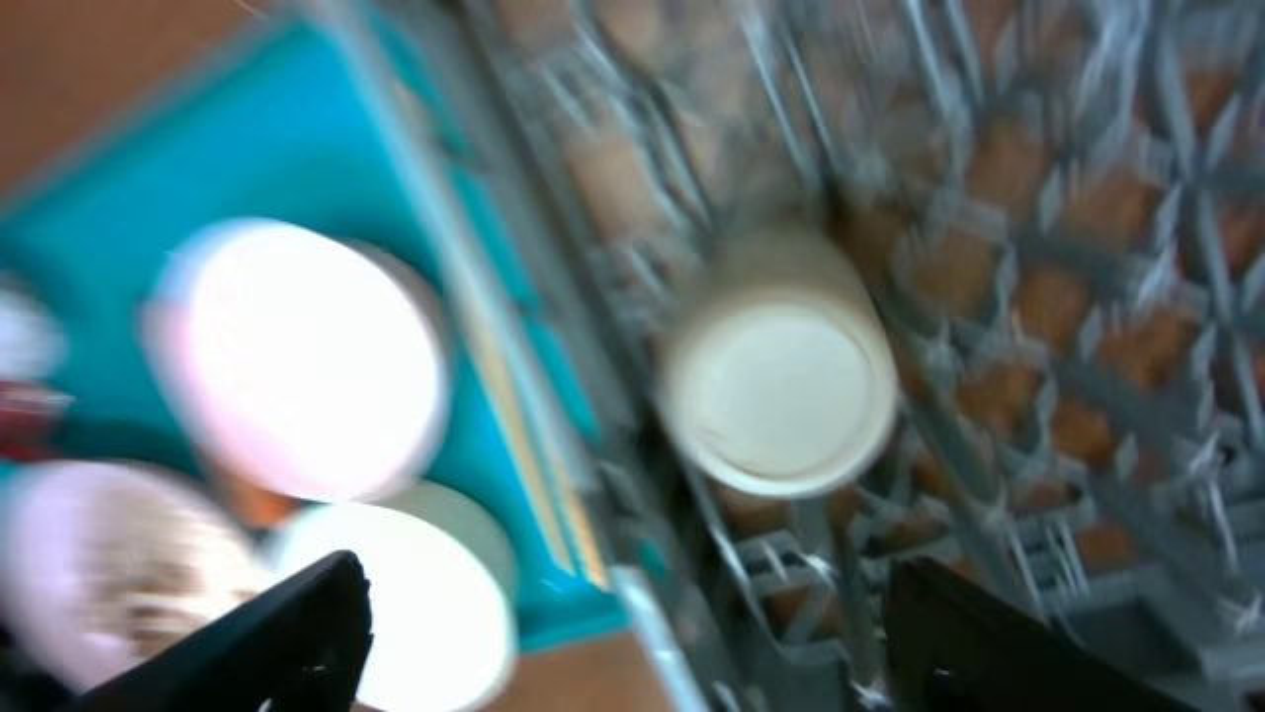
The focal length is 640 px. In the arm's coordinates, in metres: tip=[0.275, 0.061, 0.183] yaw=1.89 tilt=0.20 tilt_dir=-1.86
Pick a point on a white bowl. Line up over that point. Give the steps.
White bowl: pixel (779, 394)
Spot straight below the gripper: (674, 401)
Gap right in the picture: about 0.026 m
Gap up in the picture: about 0.004 m
Picture right, in the arm's axes = (cos(yaw), sin(yaw)) = (cos(1.89), sin(1.89)) = (-0.314, 0.949)
Picture up, in the arm's axes = (-sin(yaw), cos(yaw)) = (-0.949, -0.314)
Move = gap right * picture right + gap up * picture up = 0.026 * (-0.314, 0.949) + 0.004 * (-0.949, -0.314) = (-0.012, 0.023) m
Goal = tip + move = (0.275, 0.061) + (-0.012, 0.023) = (0.263, 0.084) m
Length of the move = sqrt((-0.012)^2 + 0.023^2) = 0.026 m
Lined up before moving (within 0.02 m)? 0.026 >= 0.02, so no
